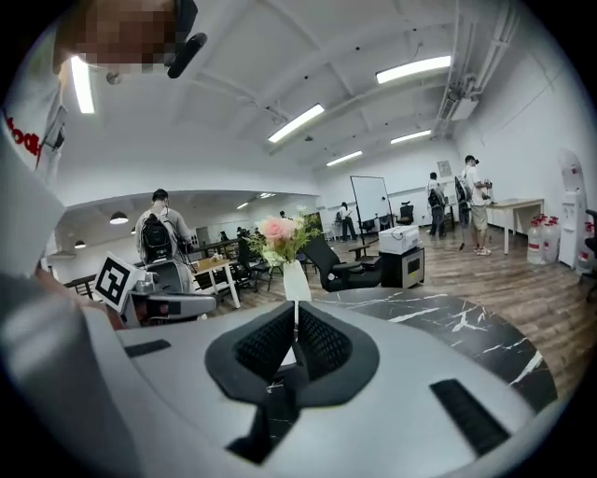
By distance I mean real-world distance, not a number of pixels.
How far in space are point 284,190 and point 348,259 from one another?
2.925 meters

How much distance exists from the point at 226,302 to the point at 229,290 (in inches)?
14.58

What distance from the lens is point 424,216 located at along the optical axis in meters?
4.040

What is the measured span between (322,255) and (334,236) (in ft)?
13.506

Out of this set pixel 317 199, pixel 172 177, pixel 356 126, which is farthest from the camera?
pixel 317 199

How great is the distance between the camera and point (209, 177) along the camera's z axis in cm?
269.4

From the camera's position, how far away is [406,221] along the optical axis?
4222 millimetres

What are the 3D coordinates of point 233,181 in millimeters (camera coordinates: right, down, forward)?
(-1603, -1282, 3162)

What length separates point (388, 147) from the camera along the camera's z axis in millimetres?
3973

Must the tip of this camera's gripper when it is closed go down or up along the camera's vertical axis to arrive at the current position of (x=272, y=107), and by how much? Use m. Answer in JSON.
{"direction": "up", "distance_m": 2.670}

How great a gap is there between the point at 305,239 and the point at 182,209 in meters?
5.205

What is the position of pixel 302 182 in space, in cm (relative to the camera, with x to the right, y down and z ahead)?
(14.7, -194.3, 514.7)

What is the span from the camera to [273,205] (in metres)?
5.504

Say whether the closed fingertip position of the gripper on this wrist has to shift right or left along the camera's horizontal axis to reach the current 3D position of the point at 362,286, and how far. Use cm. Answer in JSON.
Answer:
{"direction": "right", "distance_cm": 54.6}

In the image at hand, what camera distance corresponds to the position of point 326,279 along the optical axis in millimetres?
1372

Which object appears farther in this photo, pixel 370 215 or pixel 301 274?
pixel 370 215

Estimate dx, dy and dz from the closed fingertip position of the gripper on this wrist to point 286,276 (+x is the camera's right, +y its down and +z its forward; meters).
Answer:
(-0.027, 0.070, 0.282)

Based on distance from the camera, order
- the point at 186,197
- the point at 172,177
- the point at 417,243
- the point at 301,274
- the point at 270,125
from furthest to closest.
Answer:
the point at 186,197 > the point at 270,125 > the point at 172,177 > the point at 417,243 > the point at 301,274

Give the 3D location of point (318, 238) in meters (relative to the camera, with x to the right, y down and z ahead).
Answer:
(0.231, 0.057, 1.632)

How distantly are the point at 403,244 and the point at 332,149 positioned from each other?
14.876ft

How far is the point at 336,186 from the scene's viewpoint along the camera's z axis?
5.471m

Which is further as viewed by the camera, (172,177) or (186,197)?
(186,197)

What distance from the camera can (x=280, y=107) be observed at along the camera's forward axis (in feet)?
7.907

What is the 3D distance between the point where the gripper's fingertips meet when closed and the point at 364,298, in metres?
0.477

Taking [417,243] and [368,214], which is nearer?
[417,243]

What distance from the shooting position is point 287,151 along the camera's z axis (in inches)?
168.37

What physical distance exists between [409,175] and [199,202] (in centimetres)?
739.1
